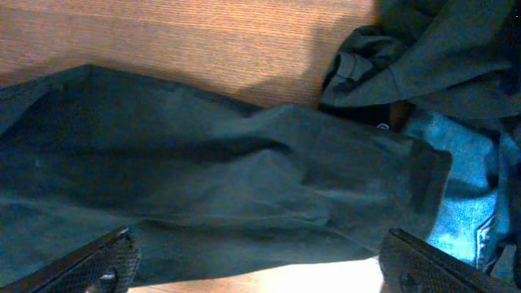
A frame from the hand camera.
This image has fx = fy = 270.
**How far is the dark fabric @ (248, 188) from my fingertips?**
Something like 0.229 metres.

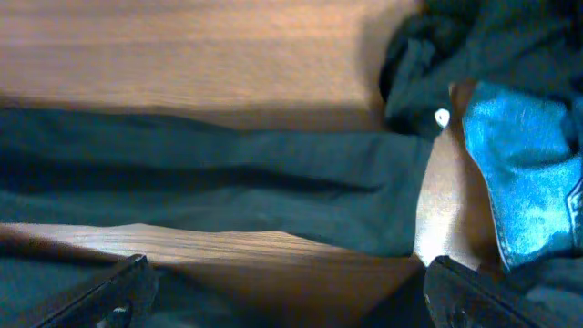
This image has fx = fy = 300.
**How far is the dark fabric @ (102, 169) from my fingertips?**
Something like 0.339 metres.

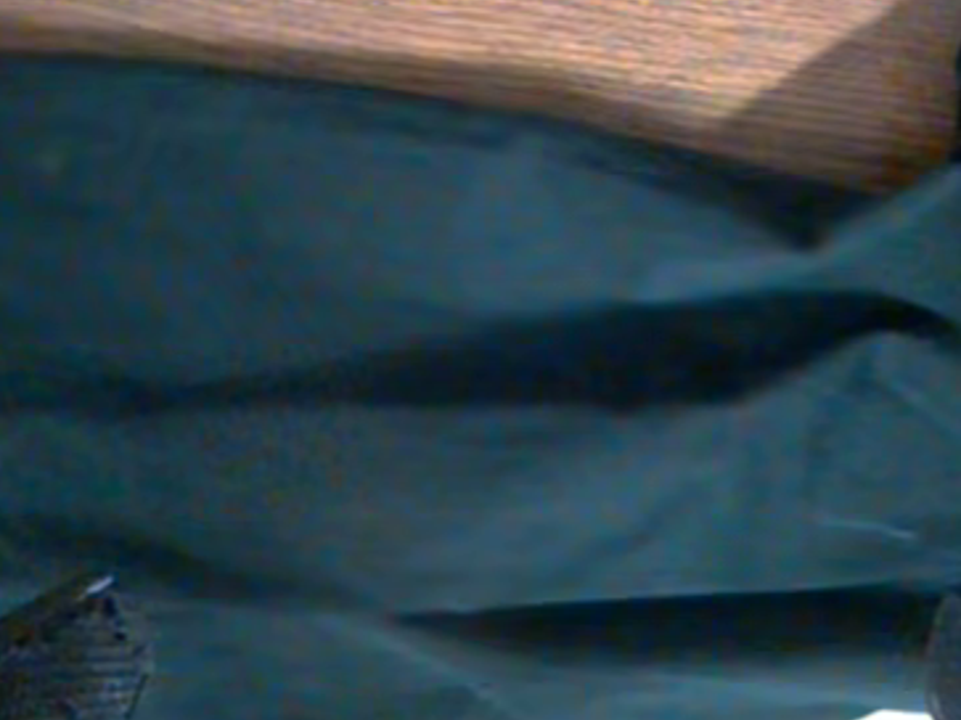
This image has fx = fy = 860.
**How far is the dark garment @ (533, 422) from my fingertips?**
Something like 0.184 metres.

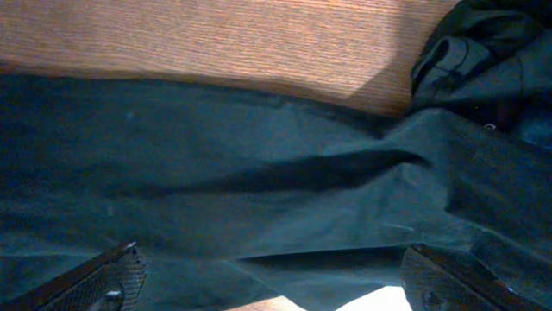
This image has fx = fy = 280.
**How far is the black garment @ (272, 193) from my fingertips?**
Something like 0.188 metres.

